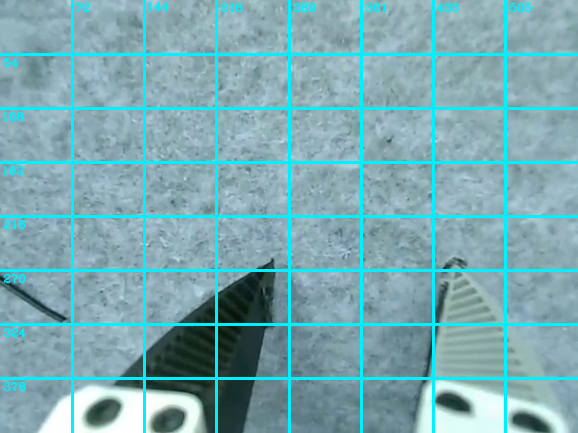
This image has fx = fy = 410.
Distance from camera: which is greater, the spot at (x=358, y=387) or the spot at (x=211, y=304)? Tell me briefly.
The more distant is the spot at (x=358, y=387).

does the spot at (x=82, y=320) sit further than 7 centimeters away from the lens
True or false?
true

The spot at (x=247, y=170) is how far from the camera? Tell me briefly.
Roughly 12.4 centimeters from the viewpoint.

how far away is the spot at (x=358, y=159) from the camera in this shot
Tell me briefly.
Estimated at 11.9 centimeters.

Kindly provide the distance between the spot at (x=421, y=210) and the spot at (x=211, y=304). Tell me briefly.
I'd say 6.6 centimeters.

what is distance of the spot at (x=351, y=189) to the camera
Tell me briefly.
Looks like 12.2 centimeters.

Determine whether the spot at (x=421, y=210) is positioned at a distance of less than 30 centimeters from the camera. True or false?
true

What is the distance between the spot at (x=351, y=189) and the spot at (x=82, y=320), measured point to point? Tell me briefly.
10.4 centimeters or so.

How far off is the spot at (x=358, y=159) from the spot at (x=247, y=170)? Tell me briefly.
I get 3.4 centimeters.

